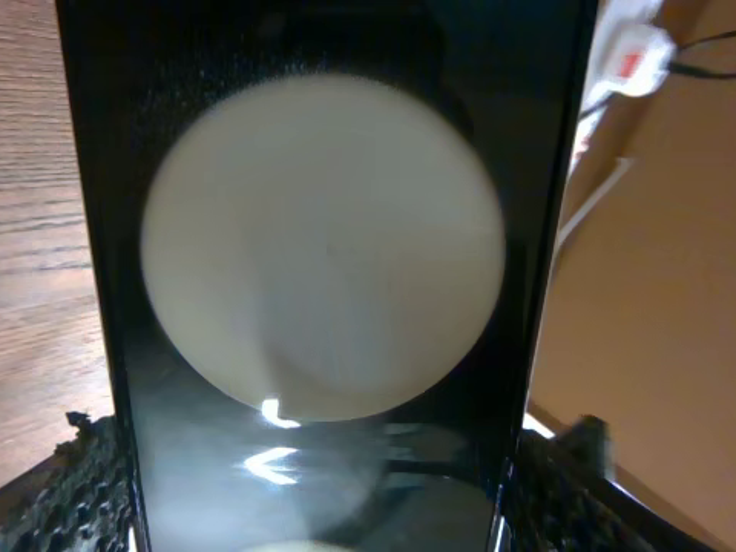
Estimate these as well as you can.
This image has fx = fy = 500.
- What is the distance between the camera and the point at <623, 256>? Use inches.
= 32.5
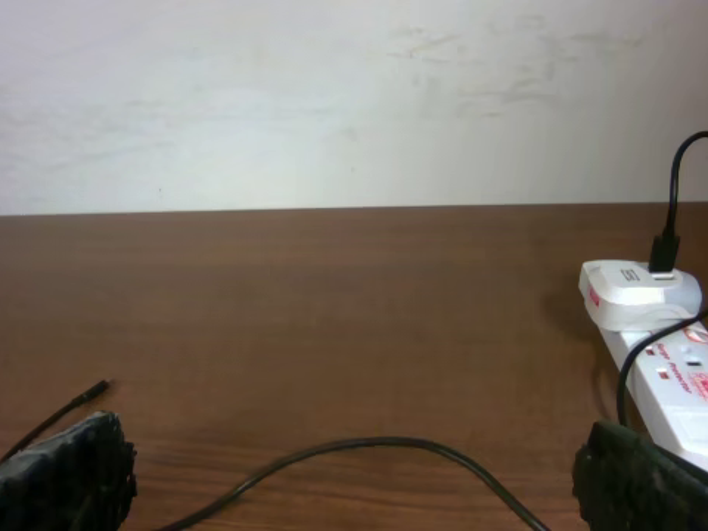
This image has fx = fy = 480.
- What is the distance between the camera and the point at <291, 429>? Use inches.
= 12.4
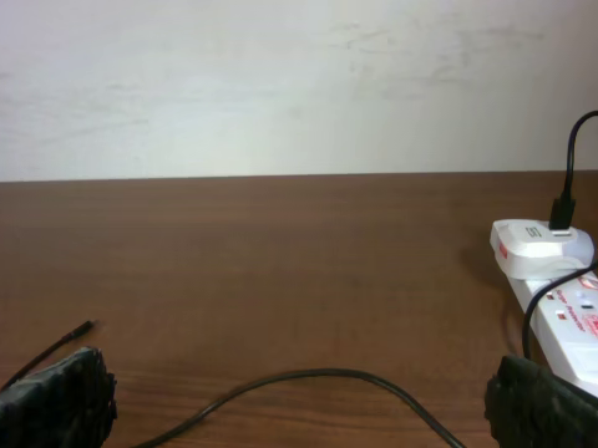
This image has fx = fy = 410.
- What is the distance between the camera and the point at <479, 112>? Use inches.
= 22.1
